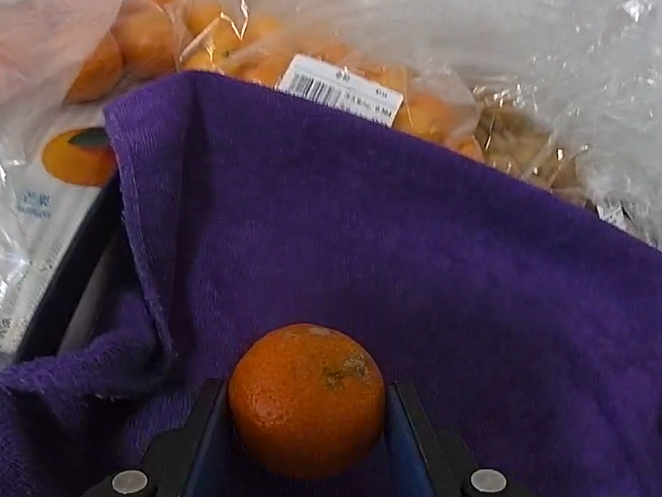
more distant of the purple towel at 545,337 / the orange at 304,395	the purple towel
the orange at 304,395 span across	4 cm
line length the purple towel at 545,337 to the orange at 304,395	14 cm
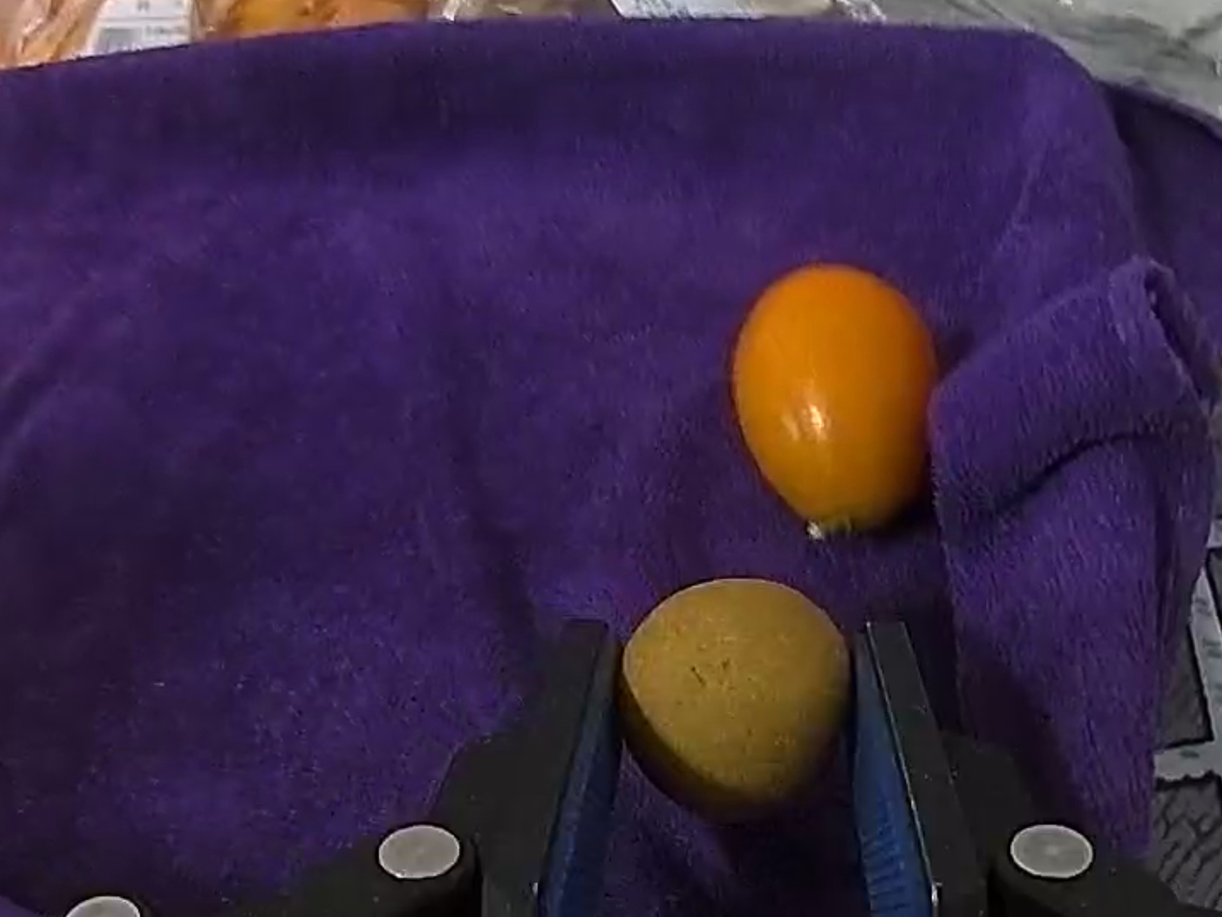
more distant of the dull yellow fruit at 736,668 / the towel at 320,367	the towel
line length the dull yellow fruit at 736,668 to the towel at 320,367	13 cm
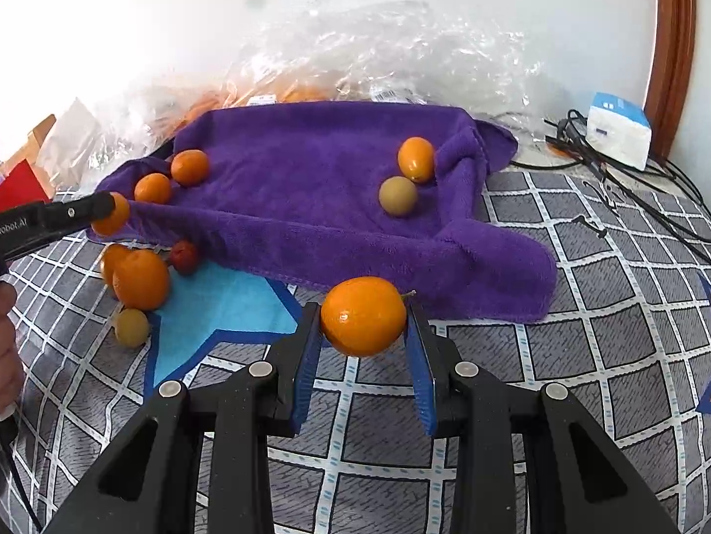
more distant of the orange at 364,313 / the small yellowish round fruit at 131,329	the small yellowish round fruit
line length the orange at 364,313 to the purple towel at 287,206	14 cm
